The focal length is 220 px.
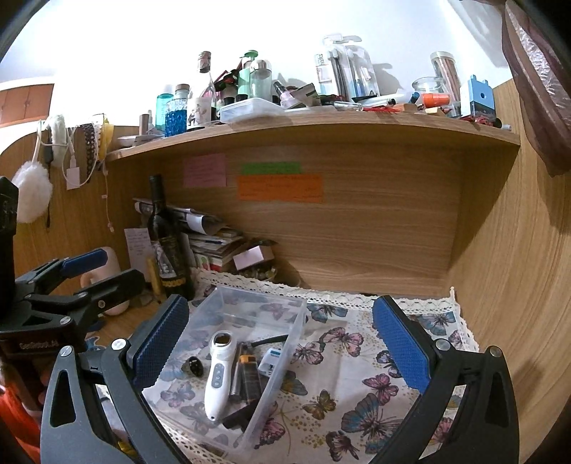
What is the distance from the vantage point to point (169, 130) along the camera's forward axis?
330 mm

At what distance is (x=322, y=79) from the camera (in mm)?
347

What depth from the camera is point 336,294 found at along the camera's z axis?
43.1 centimetres

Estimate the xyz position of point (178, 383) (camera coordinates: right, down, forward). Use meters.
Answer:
(-0.147, 0.214, 0.246)

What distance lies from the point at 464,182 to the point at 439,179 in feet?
0.19

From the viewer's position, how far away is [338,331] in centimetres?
36.1

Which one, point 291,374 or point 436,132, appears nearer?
point 436,132

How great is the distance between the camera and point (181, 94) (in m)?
0.32

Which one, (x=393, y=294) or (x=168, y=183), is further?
(x=168, y=183)

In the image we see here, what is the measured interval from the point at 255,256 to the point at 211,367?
261 millimetres

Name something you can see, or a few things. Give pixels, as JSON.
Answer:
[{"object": "lace-edged butterfly cloth", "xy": [375, 399]}]

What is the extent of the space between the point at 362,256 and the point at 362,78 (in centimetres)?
38.2

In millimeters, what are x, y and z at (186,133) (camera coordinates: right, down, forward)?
(-139, -155, 283)

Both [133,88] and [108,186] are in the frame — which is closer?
[108,186]

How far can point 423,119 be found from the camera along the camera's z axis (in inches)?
7.09

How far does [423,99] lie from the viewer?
0.19 metres

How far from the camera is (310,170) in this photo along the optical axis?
17.85 inches

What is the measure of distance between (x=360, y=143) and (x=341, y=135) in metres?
0.11
